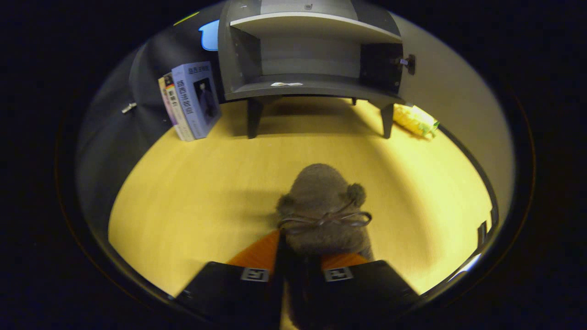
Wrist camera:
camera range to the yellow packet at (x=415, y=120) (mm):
302
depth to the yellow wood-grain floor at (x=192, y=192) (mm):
212
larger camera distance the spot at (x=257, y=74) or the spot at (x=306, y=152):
spot at (x=257, y=74)
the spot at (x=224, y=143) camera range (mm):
308
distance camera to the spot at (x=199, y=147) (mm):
304
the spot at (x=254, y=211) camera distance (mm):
190
